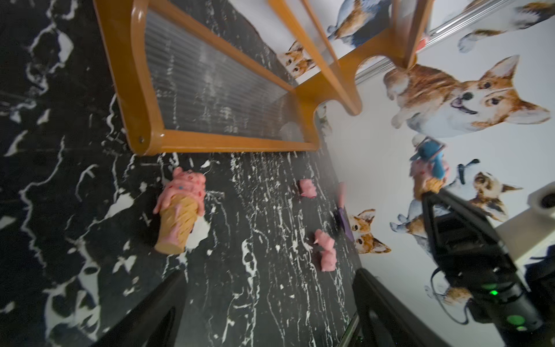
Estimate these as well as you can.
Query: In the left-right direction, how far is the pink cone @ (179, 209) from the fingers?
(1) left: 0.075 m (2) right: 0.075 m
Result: (1)
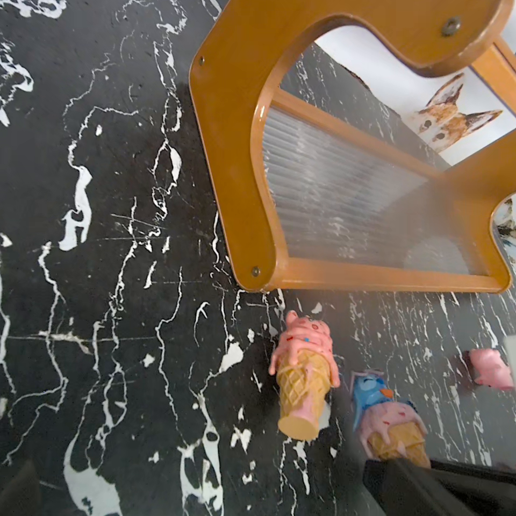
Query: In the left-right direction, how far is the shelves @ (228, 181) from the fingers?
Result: Right: 0.011 m.
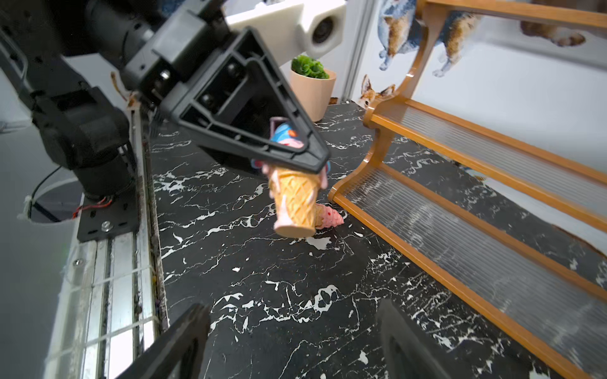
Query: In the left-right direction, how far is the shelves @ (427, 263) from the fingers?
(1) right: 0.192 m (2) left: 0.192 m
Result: (1)
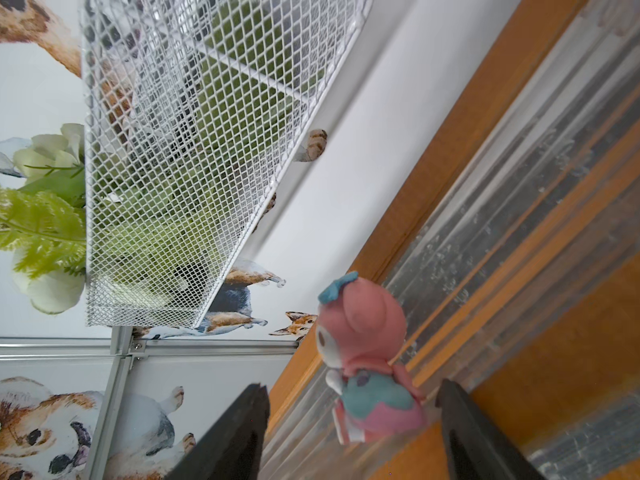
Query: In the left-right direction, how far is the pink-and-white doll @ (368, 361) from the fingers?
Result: Right: 0.004 m.
